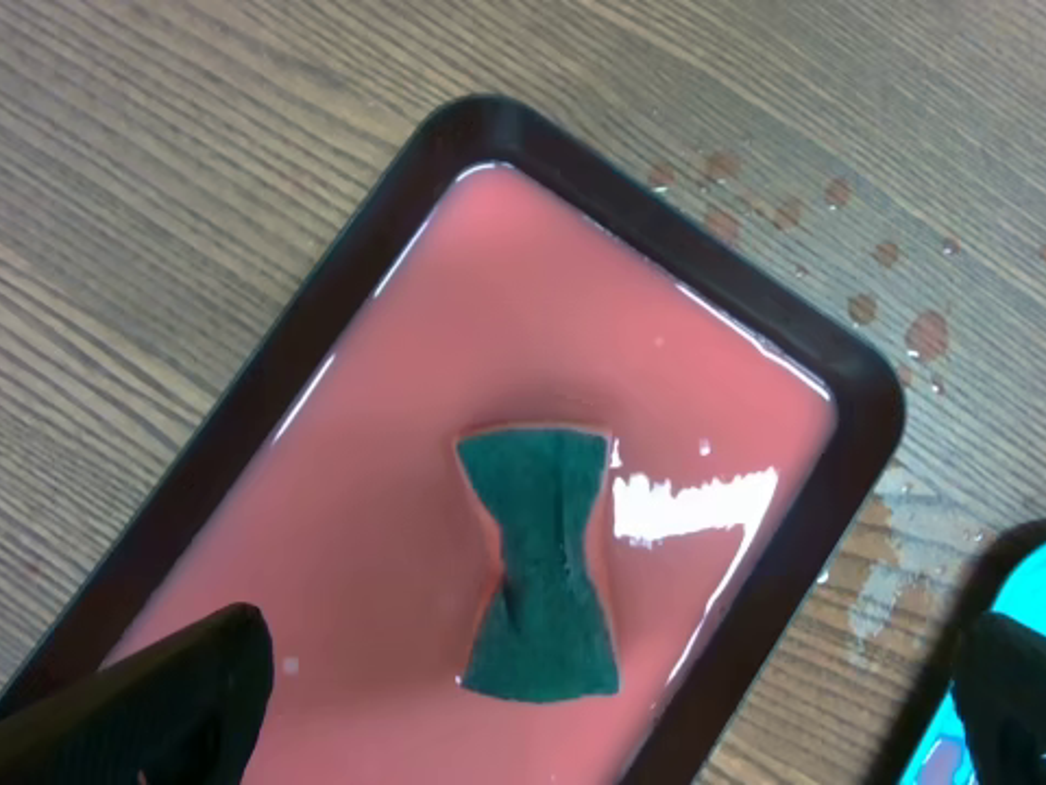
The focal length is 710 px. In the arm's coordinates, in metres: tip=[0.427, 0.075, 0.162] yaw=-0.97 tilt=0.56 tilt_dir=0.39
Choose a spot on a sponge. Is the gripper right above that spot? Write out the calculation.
Sponge: pixel (541, 561)
Where the gripper would land: (557, 537)
Gap right in the image ≈ -0.004 m
Gap up in the image ≈ -0.008 m
Image right, in the arm's axes = (cos(yaw), sin(yaw)) = (cos(-0.97), sin(-0.97)) = (0.565, -0.825)
Image up, in the arm's axes = (-sin(yaw), cos(yaw)) = (0.825, 0.565)
Move = gap right × image right + gap up × image up = -0.004 × (0.565, -0.825) + (-0.008) × (0.825, 0.565) = (-0.009, -0.001) m
Goal = tip + move = (0.427, 0.075) + (-0.009, -0.001) = (0.418, 0.074) m
Distance to move = √((-0.009)² + (-0.001)²) = 0.009 m
Lined up (within 0.02 m)? 0.009 < 0.02, so yes
